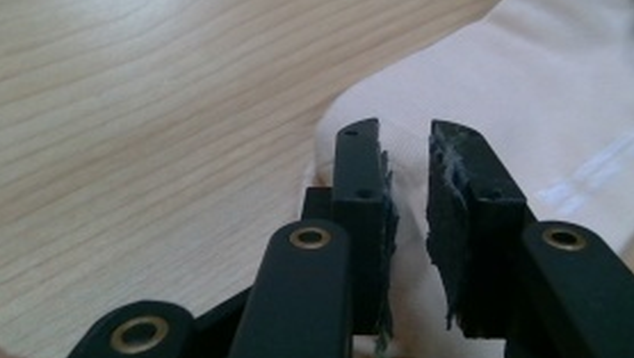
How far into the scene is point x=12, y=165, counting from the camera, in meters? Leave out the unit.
0.137
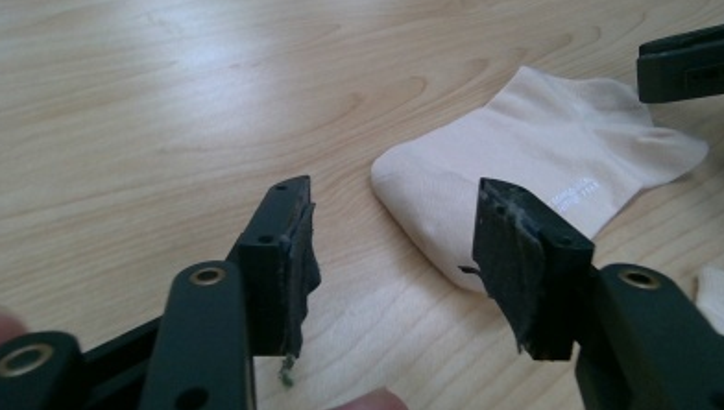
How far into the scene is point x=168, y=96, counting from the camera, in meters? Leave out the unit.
0.185
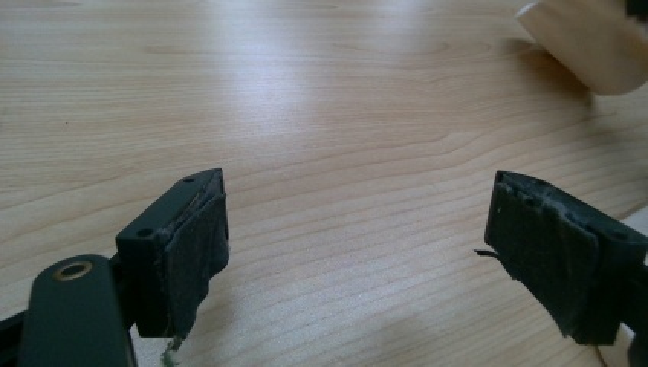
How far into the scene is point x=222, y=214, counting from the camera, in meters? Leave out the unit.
0.094
